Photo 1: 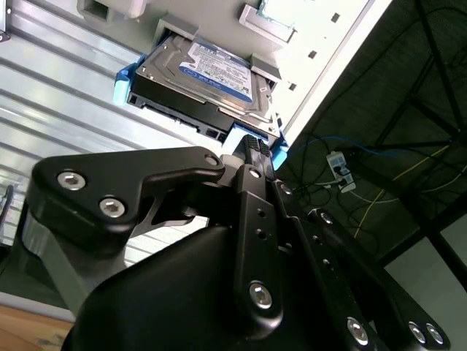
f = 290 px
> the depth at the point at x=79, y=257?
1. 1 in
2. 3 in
2.
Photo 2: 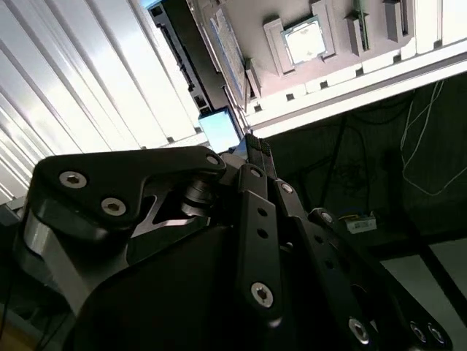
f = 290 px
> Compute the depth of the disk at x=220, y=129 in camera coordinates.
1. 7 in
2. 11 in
1.
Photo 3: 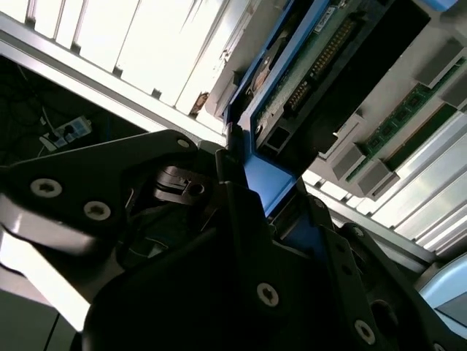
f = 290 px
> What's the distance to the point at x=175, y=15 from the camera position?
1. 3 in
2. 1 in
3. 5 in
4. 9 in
4.
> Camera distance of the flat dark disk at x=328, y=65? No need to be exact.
4 in.
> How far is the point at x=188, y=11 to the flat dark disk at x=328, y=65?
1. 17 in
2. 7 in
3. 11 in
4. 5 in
2.
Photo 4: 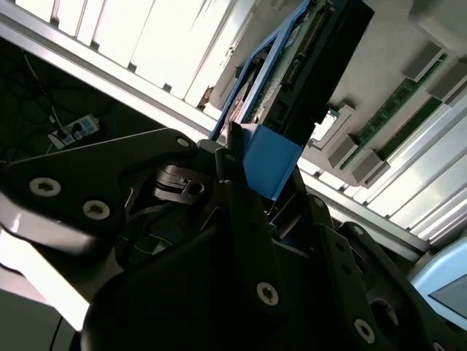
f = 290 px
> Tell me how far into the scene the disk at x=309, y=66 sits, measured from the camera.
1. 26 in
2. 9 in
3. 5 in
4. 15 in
3.
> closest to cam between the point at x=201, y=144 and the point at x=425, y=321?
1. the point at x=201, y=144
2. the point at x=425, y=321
2.
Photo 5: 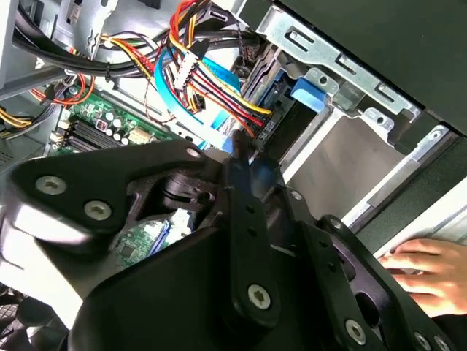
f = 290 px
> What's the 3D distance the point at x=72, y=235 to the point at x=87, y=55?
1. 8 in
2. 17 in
1.
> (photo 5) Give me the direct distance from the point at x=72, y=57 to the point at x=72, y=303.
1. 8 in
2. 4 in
1.
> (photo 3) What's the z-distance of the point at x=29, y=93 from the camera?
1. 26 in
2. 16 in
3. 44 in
3.
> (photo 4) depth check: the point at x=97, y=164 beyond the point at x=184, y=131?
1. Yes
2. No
2.
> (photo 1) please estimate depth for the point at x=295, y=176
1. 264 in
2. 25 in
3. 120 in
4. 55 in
4.
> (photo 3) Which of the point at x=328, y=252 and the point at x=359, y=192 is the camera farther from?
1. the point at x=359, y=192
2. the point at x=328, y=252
1.
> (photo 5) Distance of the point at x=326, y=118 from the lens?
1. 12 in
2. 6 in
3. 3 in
2.
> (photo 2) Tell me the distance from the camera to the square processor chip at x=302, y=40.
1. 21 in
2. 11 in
2.
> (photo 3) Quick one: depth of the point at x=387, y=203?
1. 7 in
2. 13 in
2.
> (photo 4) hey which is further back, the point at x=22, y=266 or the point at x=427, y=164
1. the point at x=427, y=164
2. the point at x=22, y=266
1.
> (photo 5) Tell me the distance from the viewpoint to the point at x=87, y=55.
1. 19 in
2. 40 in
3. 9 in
3.
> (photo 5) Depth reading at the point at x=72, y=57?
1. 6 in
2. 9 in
2.
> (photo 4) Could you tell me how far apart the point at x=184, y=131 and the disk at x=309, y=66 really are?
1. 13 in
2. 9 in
2.
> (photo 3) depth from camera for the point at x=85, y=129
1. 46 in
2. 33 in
1.
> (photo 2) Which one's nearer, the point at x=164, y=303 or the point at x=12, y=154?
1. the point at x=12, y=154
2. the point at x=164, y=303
2.
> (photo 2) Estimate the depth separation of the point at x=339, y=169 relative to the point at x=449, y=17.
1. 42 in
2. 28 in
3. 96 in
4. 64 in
1.
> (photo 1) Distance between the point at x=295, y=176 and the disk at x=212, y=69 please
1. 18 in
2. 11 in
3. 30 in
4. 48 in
4.
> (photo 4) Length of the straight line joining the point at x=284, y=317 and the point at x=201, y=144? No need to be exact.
3 in.
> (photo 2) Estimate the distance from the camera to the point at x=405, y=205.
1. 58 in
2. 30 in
1.
